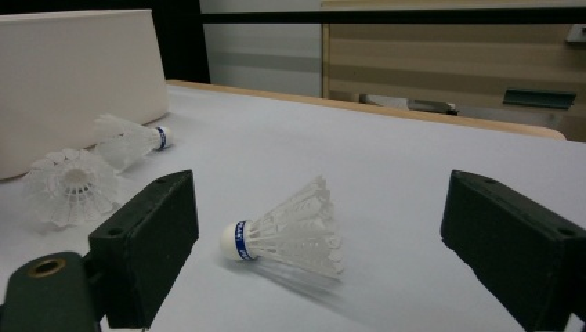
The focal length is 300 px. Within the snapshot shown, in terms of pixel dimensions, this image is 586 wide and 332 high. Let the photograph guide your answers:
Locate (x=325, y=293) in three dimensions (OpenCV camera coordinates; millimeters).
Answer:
(20, 77, 179)

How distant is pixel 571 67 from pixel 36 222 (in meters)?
1.510

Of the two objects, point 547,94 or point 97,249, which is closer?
point 97,249

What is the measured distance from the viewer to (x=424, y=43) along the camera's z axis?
1.263 metres

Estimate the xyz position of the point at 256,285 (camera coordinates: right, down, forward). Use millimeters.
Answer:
(-22, 75, 187)

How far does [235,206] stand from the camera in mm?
258

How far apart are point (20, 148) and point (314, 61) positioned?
1.355 m

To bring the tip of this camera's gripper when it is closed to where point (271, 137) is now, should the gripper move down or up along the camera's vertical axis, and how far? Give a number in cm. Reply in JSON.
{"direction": "up", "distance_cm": 4.2}

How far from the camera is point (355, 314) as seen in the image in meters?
0.166

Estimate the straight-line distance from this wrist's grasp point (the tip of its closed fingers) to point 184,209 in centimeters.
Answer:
4.7

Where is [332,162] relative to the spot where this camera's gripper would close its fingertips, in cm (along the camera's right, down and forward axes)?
(3.3, -1.0, 20.5)

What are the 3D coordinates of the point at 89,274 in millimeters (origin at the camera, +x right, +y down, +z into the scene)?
(-44, 23, 64)

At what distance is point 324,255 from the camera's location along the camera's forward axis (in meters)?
0.163

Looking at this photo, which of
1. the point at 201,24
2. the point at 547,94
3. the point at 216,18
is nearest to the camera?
the point at 547,94

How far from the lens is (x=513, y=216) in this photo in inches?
2.39

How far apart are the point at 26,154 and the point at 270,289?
1.018 feet

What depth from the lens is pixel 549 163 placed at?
29.4cm

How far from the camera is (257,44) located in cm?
159.1

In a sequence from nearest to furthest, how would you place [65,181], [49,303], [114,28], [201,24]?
[49,303] < [65,181] < [114,28] < [201,24]

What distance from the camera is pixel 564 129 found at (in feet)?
3.798

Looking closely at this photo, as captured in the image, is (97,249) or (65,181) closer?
(97,249)

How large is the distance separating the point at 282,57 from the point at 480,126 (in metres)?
1.283

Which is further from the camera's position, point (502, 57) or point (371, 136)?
point (502, 57)

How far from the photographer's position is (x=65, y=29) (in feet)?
1.028

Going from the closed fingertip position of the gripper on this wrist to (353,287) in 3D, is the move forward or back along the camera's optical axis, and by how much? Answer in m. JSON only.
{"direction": "forward", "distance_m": 0.070}

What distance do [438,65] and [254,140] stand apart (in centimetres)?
119.5

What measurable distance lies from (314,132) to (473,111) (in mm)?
1267
